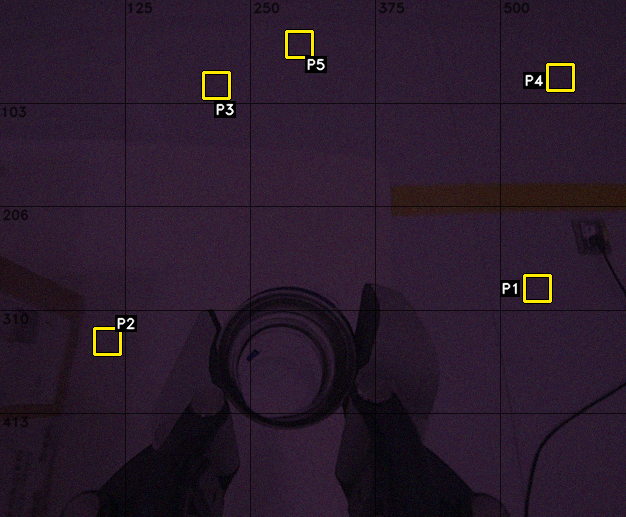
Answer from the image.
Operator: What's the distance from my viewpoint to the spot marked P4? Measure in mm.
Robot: 1331 millimetres.
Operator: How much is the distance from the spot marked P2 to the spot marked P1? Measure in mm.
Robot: 1068 millimetres.
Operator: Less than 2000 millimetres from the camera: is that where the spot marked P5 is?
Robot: Yes.
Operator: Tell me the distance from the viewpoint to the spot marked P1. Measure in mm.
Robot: 998 millimetres.
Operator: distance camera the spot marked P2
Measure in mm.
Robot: 312 millimetres.
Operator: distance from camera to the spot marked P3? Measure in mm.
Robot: 1172 millimetres.
